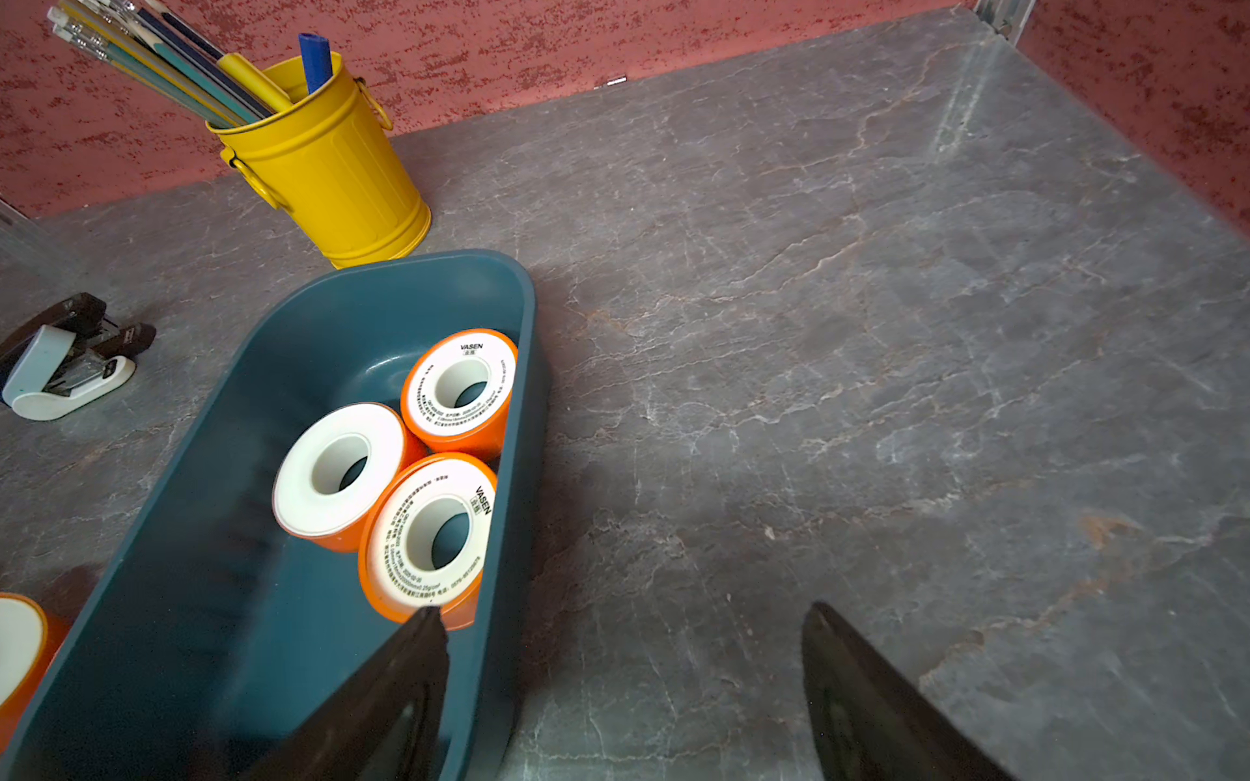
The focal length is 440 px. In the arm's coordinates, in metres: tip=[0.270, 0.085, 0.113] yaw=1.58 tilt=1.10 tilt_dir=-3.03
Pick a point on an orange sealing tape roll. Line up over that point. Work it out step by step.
Orange sealing tape roll: pixel (471, 359)
Spot straight below the gripper: (670, 674)
Gap right in the image ≈ -0.102 m
Gap up in the image ≈ 0.142 m
Image right, in the arm's axes = (cos(yaw), sin(yaw)) = (cos(1.58), sin(1.58)) = (-0.009, 1.000)
Image up, in the arm's axes = (-sin(yaw), cos(yaw)) = (-1.000, -0.009)
Move = gap right × image right + gap up × image up = -0.102 × (-0.009, 1.000) + 0.142 × (-1.000, -0.009) = (-0.141, -0.103) m
Goal = tip + move = (0.270, 0.085) + (-0.141, -0.103) = (0.129, -0.018) m
Length of the move = √((-0.141)² + (-0.103)²) = 0.175 m
Already lined up (within 0.02 m)? 0.175 ≥ 0.02, so no
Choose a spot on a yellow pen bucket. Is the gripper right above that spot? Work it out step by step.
Yellow pen bucket: pixel (318, 161)
Spot straight below the gripper: (670, 674)
Gap right in the image ≈ -0.207 m
Gap up in the image ≈ 0.266 m
Image right, in the arm's axes = (cos(yaw), sin(yaw)) = (cos(1.58), sin(1.58)) = (-0.009, 1.000)
Image up, in the arm's axes = (-sin(yaw), cos(yaw)) = (-1.000, -0.009)
Move = gap right × image right + gap up × image up = -0.207 × (-0.009, 1.000) + 0.266 × (-1.000, -0.009) = (-0.264, -0.209) m
Goal = tip + move = (0.270, 0.085) + (-0.264, -0.209) = (0.006, -0.124) m
Length of the move = √((-0.264)² + (-0.209)²) = 0.337 m
Lined up (within 0.02 m)? 0.337 ≥ 0.02, so no
